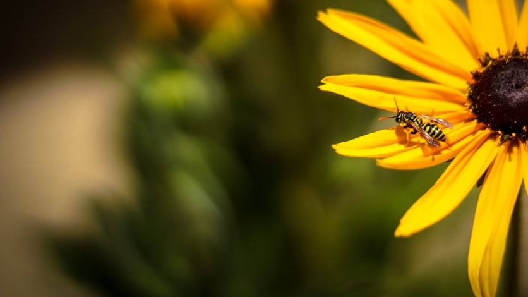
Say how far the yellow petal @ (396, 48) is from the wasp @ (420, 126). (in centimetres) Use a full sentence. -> The 3D distance between the yellow petal @ (396, 48) and the wasp @ (420, 126) comes to 1.8 cm.
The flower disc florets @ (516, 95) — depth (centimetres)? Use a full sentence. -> In camera coordinates, the flower disc florets @ (516, 95) has a depth of 14.8 cm.
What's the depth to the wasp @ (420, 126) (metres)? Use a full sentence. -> The wasp @ (420, 126) has a depth from the camera of 0.144 m.
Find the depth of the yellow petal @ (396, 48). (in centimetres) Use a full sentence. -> Seen from the camera, the yellow petal @ (396, 48) lies at a depth of 15.5 cm.
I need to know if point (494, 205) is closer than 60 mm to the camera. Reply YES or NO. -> NO
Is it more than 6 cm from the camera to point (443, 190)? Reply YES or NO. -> YES
